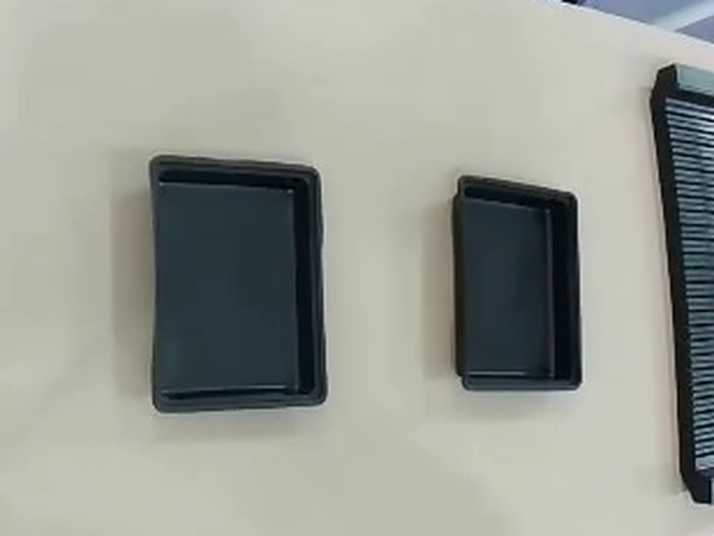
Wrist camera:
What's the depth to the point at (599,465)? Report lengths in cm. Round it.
81 cm from the camera.
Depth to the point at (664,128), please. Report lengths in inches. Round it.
Depth: 35 in.
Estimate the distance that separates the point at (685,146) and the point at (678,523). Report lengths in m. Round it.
About 0.42 m apart.
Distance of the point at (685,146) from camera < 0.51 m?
no
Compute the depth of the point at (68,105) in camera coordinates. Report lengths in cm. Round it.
Maybe 61 cm.
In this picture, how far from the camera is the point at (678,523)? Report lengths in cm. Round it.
Maybe 85 cm.
